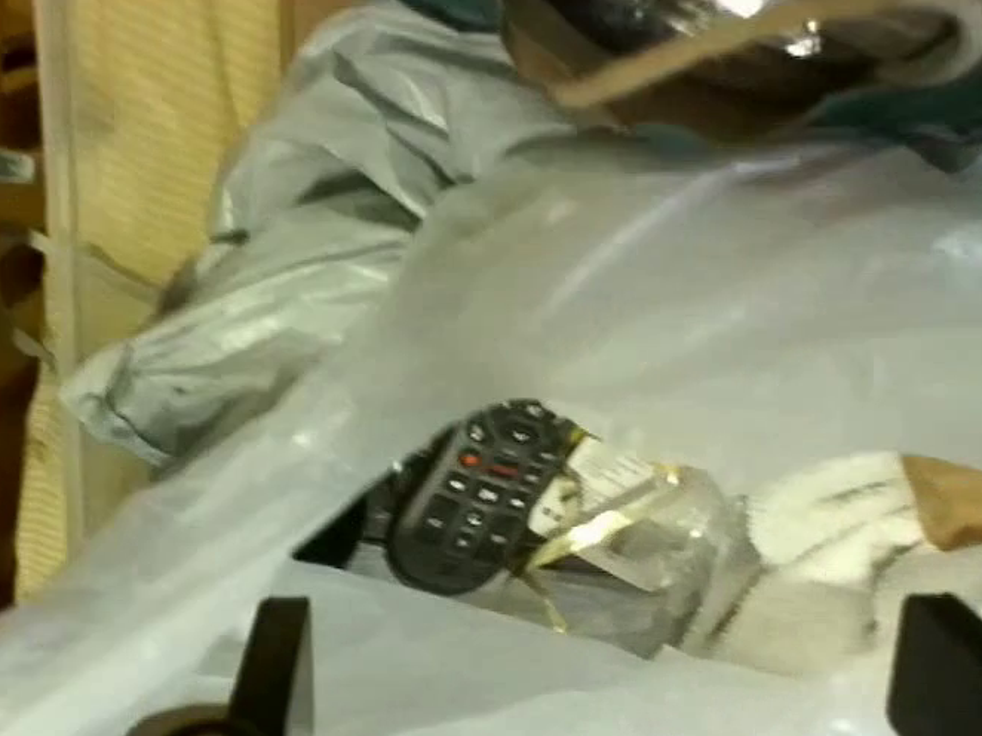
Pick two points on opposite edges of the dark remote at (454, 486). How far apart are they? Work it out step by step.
Real size ≈ 4.6 cm
Edge pixels: (413, 471), (529, 514)
Apparent size = √((529 − 413)² + (514 − 471)²) = 124 px
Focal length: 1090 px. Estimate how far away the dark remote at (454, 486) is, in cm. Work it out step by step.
Depth = focal length × real size / apparent size = 1090 × 4.6 / 124 = 40.4 cm
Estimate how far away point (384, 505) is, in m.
0.43
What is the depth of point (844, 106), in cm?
28.3
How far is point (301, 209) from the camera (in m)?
0.36
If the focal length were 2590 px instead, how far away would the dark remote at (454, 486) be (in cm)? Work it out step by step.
Depth = focal length × real size / apparent size = 2590 × 4.6 / 124 = 96.1 cm
